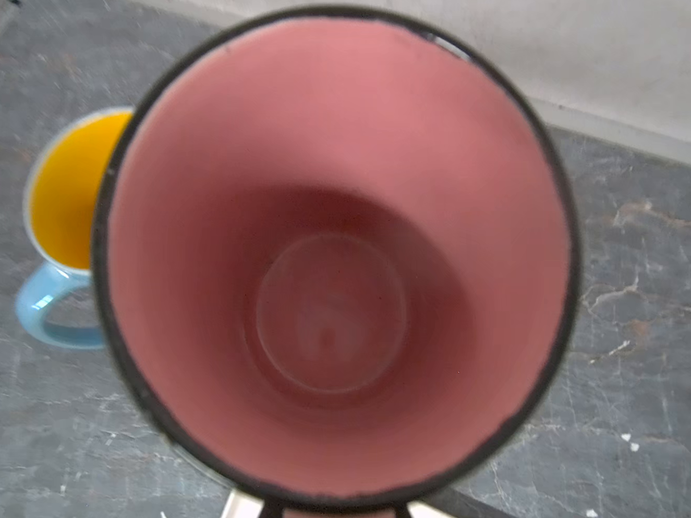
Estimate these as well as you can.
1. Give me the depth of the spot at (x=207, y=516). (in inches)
3.0 in.
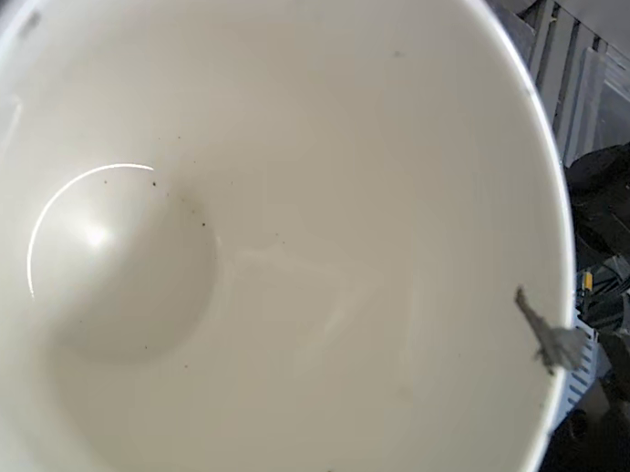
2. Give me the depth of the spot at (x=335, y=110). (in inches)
3.9 in.
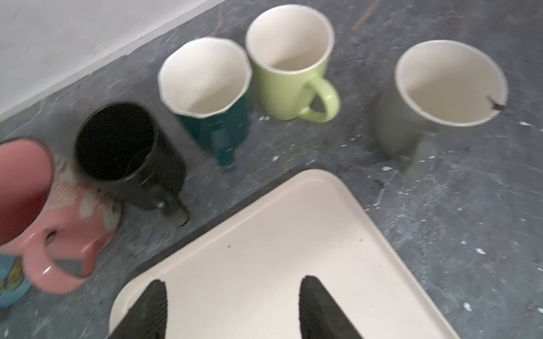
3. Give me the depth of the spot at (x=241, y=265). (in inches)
11.5 in.
